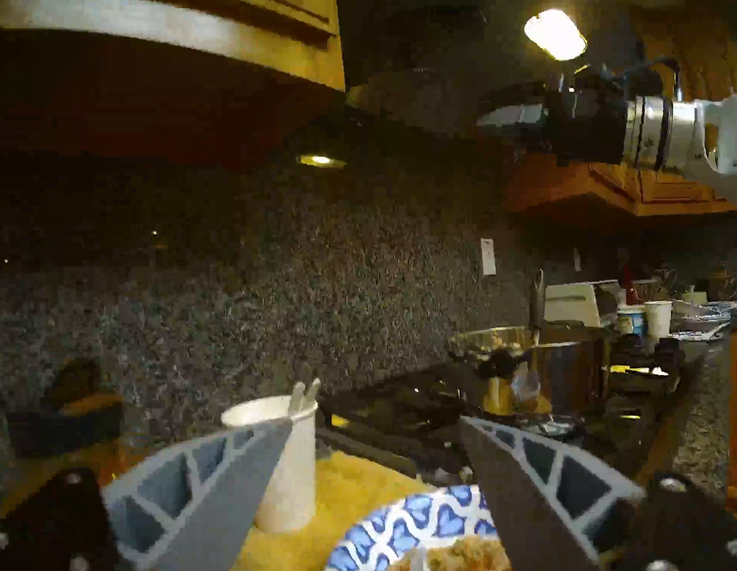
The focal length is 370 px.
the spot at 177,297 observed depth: 55.8 centimetres.
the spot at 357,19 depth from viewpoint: 59.3 centimetres.
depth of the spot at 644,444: 37.0 centimetres.
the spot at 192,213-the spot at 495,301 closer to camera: The spot at 192,213.
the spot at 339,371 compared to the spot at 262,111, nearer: The spot at 262,111.
